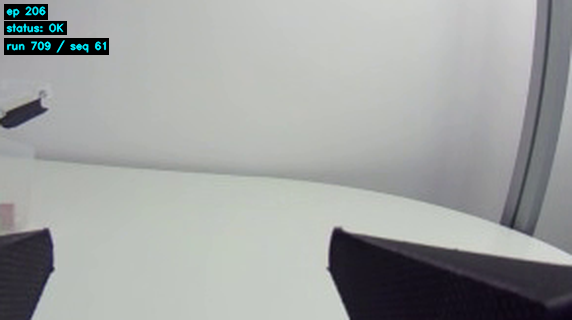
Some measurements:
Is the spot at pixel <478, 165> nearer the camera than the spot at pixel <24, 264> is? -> no
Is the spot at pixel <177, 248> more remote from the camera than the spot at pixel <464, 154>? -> no
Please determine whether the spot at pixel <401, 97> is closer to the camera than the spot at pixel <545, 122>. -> no
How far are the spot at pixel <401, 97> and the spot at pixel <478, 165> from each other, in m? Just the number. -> 0.253
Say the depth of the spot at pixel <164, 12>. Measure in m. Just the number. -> 0.719
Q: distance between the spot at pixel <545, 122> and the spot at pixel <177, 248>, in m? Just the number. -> 0.595
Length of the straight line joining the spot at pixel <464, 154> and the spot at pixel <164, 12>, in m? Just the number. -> 0.666
